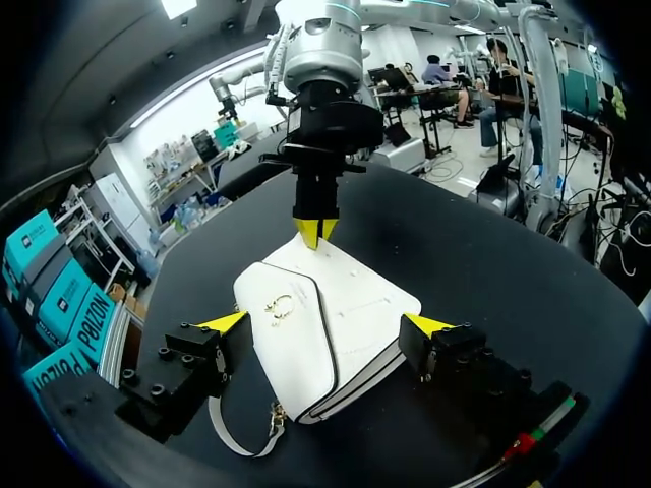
Q: Can you tell how far pixel (218, 158) is from the camera? A rough figure will do. Answer in a sentence.
A: Pixel (218, 158) is at a depth of 3.8 m.
Q: With pixel (463, 115) as zero, what's the depth of pixel (181, 189)? A rough figure will do. Answer in a sentence.
A: From the camera, pixel (181, 189) is more distant than pixel (463, 115) by 1.2 m.
Q: What depth does the camera see pixel (454, 120) at? A rough figure will do. Answer in a sentence.
A: Relative to the camera, pixel (454, 120) sits at a depth of 2.7 m.
Q: What depth would a depth sensor at the camera report for pixel (206, 203)? A rough figure will do. Answer in a sentence.
A: The z-distance from the camera to pixel (206, 203) is 3.7 m.
